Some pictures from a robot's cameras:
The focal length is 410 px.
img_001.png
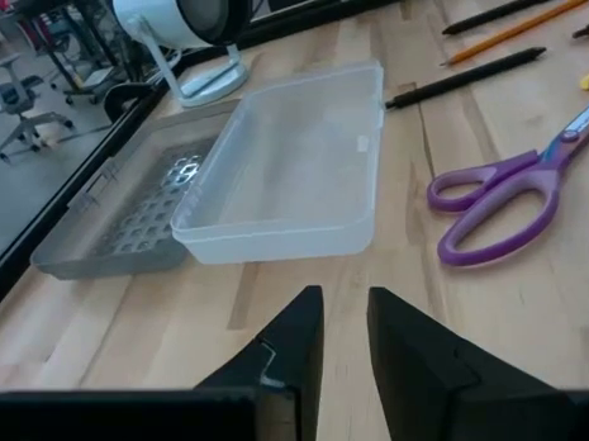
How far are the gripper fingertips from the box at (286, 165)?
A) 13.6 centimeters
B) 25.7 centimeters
B) 25.7 centimeters
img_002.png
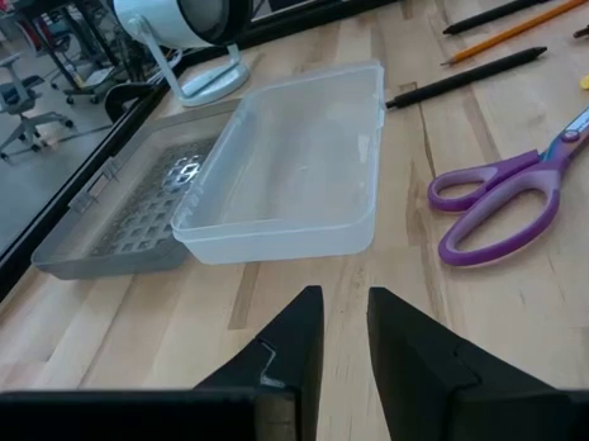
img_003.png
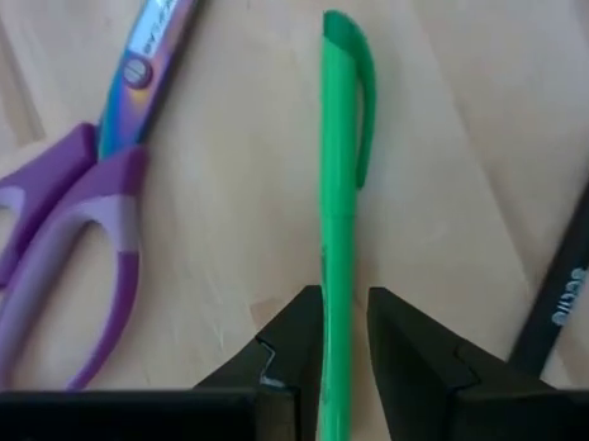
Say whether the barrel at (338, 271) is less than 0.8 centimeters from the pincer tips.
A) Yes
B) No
B) No
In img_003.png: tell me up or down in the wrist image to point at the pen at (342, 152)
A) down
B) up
B) up
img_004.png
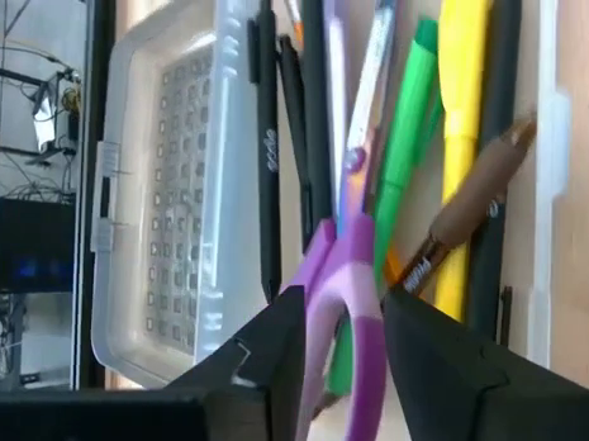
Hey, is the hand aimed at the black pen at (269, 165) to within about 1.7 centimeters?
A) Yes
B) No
B) No
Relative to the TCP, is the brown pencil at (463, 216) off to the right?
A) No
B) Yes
B) Yes
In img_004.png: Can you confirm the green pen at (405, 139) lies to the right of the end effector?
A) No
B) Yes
B) Yes
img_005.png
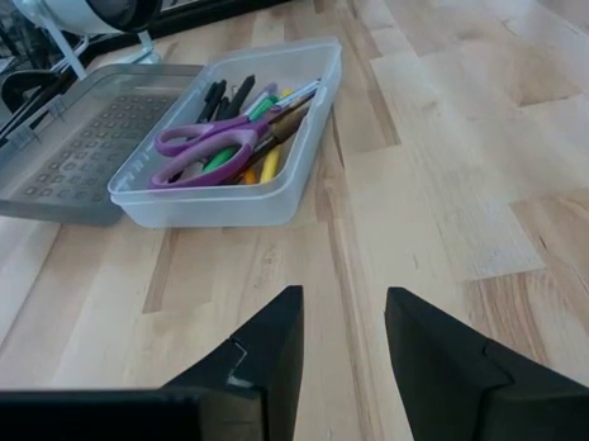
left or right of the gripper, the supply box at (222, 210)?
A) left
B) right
A) left
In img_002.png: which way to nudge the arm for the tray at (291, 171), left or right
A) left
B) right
A) left
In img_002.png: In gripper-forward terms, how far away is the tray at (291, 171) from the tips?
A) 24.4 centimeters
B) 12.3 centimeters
A) 24.4 centimeters
